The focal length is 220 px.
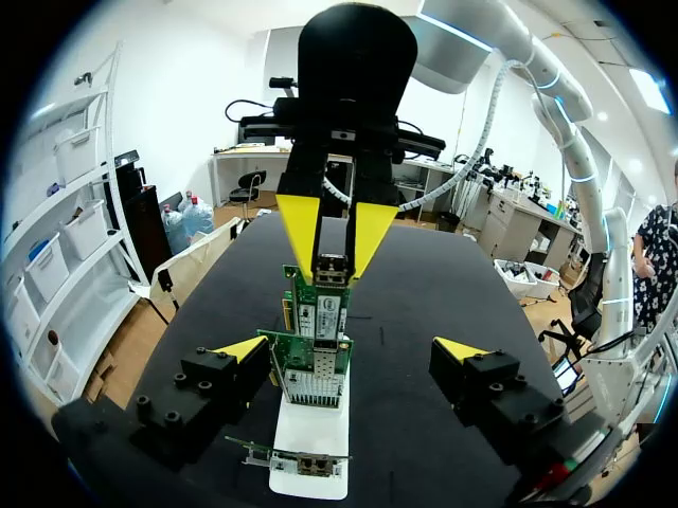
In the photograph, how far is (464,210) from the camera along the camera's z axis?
2.306 m

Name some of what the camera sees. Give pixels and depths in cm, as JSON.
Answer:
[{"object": "optical module", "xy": [332, 270], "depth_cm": 10.3}]

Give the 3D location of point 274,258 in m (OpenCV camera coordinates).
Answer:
(-0.161, 0.000, 0.463)

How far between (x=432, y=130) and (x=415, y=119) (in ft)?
0.885

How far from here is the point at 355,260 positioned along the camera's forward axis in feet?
0.347

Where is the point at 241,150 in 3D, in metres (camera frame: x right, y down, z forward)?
(-1.306, -1.303, 2.228)

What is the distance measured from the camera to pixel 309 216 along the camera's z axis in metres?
0.108

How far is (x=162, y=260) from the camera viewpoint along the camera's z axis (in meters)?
1.222

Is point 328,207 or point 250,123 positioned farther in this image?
point 328,207

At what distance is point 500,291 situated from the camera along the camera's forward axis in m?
0.439

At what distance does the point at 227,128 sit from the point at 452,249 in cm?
302.0

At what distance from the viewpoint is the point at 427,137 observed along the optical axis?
132 millimetres

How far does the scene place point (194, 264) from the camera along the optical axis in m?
0.676

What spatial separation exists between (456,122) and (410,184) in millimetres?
1171

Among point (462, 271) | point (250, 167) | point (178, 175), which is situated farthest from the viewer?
point (250, 167)

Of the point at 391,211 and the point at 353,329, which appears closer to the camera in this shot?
the point at 391,211

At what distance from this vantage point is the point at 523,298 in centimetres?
156.4

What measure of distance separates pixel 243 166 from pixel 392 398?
132.25 inches
